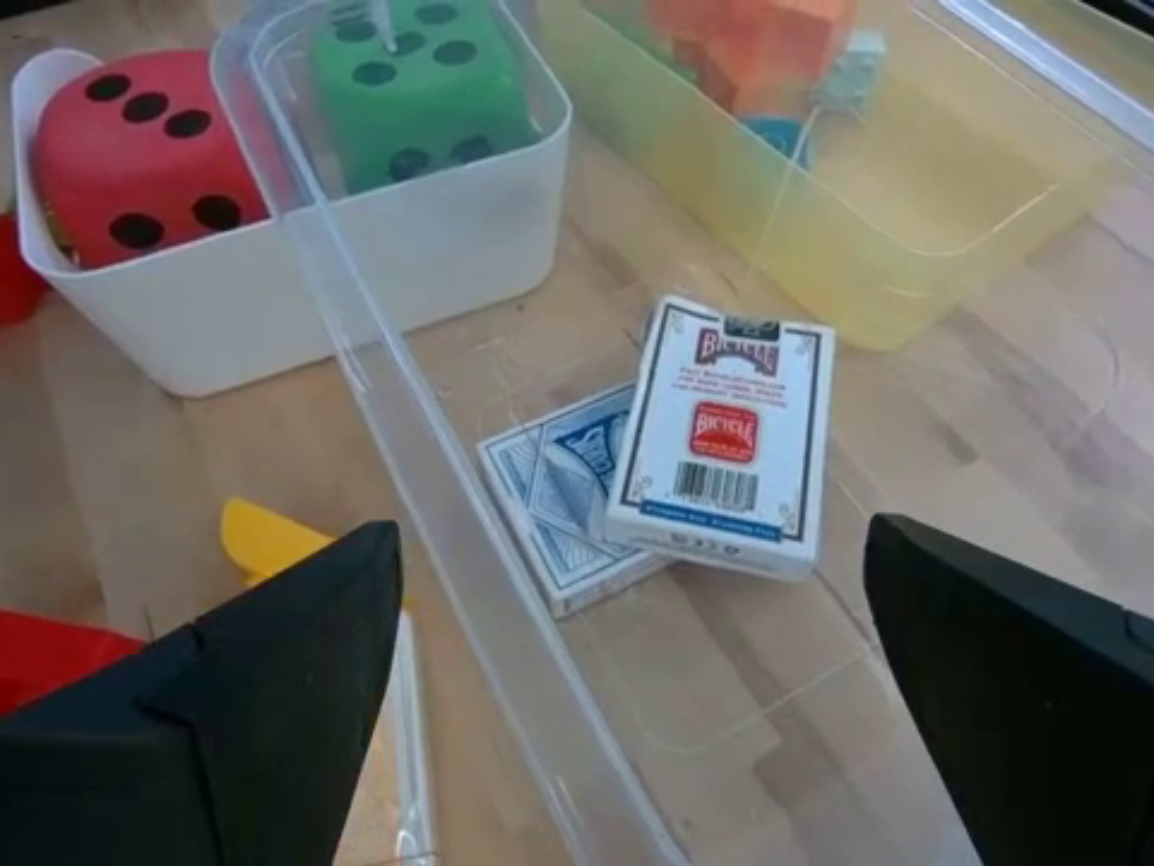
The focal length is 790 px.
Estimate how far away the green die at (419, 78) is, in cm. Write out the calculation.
True size ~ 8.1 cm
Edge pixels: (321, 106), (520, 50)
Size in the image = sqrt((520 - 321)**2 + (106 - 50)**2) = 207 px
Depth = focal length * true size / size in the image = 790 * 8.1 / 207 = 30.9 cm
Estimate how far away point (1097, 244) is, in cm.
36.1
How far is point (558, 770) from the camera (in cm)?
24.2
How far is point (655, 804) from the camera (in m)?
0.237
